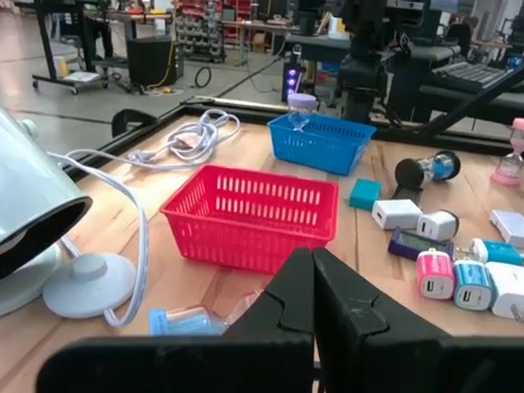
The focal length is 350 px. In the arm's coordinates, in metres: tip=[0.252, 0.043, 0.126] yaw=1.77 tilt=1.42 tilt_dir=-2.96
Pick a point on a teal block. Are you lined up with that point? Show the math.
Teal block: at (364, 197)
Spot straight below the gripper: below the picture
Error right in the picture: about 0.105 m
Error up in the picture: about 0.311 m
Picture right, in the arm's axes = (cos(yaw), sin(yaw)) = (cos(1.77), sin(1.77)) = (-0.198, 0.980)
Picture up, in the arm's axes = (-sin(yaw), cos(yaw)) = (-0.980, -0.198)
Move = error right * picture right + error up * picture up = 0.105 * (-0.198, 0.980) + 0.311 * (-0.980, -0.198) = (-0.326, 0.041) m
Target = tip + move = (0.252, 0.043) + (-0.326, 0.041) = (-0.074, 0.084) m
Length of the move = sqrt((-0.326)^2 + 0.041^2) = 0.329 m
Lined up (within 0.02 m)? 0.329 >= 0.02, so no
